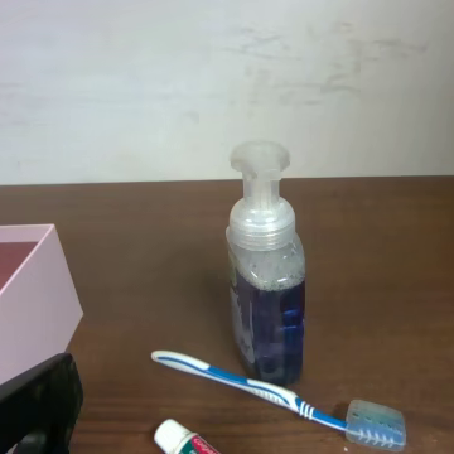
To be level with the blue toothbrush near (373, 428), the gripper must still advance 10.5 cm.
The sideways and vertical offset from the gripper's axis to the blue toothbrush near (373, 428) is 5.9 cm to the right and 14.6 cm down.
